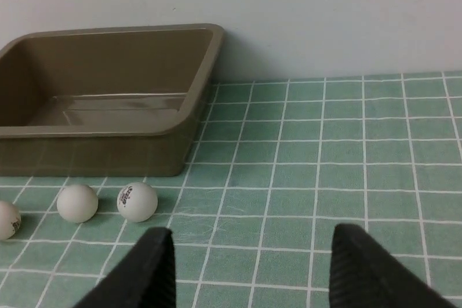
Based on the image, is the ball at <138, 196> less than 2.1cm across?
Nope.
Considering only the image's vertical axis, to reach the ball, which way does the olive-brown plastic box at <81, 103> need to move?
down
